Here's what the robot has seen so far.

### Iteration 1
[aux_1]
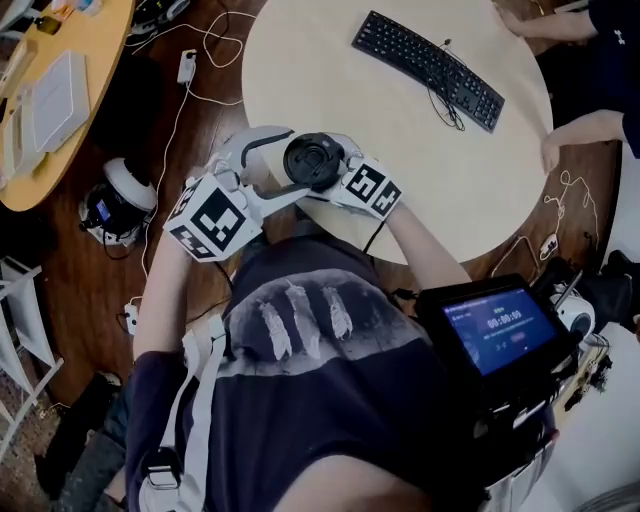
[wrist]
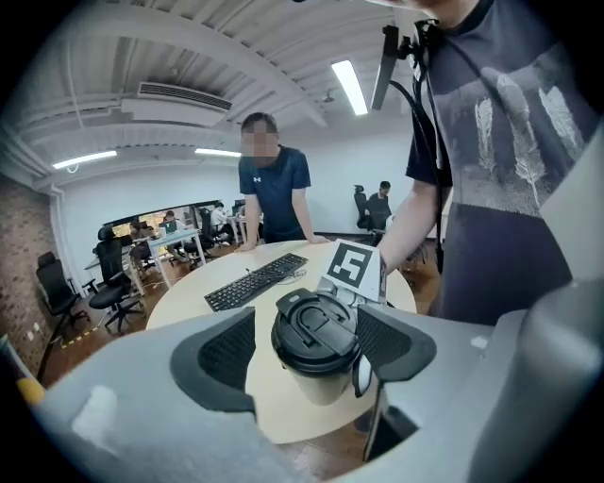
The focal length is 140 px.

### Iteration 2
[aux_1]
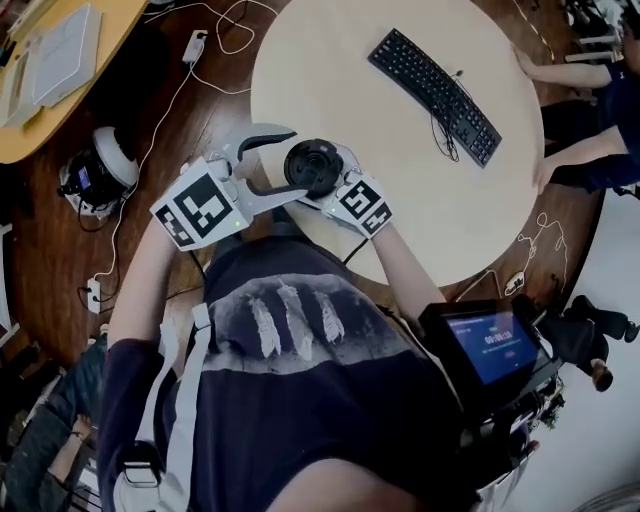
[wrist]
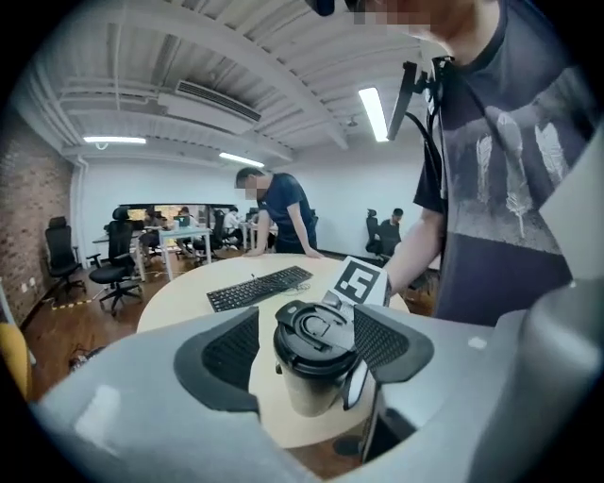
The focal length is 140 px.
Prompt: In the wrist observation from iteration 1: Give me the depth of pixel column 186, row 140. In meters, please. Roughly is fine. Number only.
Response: 2.3

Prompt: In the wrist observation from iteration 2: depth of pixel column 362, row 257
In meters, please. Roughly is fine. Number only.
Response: 3.0

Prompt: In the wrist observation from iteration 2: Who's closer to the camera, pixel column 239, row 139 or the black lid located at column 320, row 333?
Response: black lid located at column 320, row 333

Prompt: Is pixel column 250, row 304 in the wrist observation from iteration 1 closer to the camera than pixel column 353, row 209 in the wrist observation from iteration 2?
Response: yes

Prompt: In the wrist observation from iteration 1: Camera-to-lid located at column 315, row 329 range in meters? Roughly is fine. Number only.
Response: 0.1

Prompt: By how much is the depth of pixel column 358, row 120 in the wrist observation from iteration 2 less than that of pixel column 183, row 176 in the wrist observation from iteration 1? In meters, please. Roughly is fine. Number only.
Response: 0.7

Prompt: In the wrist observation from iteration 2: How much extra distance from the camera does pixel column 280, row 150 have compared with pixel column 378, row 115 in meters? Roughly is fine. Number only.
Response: 2.0

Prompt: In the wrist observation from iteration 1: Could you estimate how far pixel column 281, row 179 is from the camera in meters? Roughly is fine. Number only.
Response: 0.8

